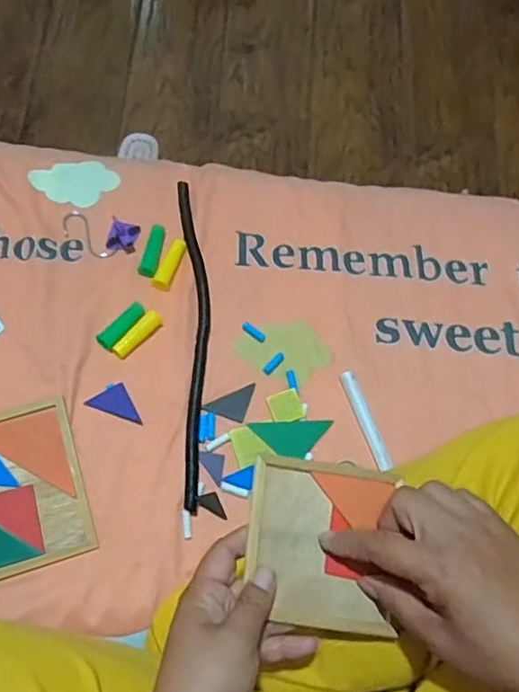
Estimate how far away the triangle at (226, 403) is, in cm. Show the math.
Edges: (203, 409), (255, 385)
Actual span ≈ 5.7 cm
Apparent span = sqrt((255 - 203)^2 + (409 - 385)^2) = 57 px
Focal length ≈ 600 px
Distance = focal length * actual span / apparent span = 600 * 5.7 / 57 = 60.0 cm
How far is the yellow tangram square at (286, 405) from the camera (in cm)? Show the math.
Edges: (267, 405), (306, 405)
Actual span ≈ 3.8 cm
Apparent span = 306 - 267 = 39 px
Distance = focal length * actual span / apparent span = 600 * 3.8 / 39 = 58.5 cm
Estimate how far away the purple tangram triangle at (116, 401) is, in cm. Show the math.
Edges: (84, 402), (142, 423)
Actual span ≈ 5.9 cm
Apparent span = sqrt((142 - 84)^2 + (423 - 402)^2) = 62 px
Distance = focal length * actual span / apparent span = 600 * 5.9 / 62 = 57.1 cm
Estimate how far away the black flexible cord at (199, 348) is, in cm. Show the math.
Edges: (188, 185), (195, 515)
Actual span ≈ 33.1 cm
Apparent span = sqrt((195 - 188)^2 + (515 - 185)^2) = 330 px
Distance = focal length * actual span / apparent span = 600 * 33.1 / 330 = 60.2 cm
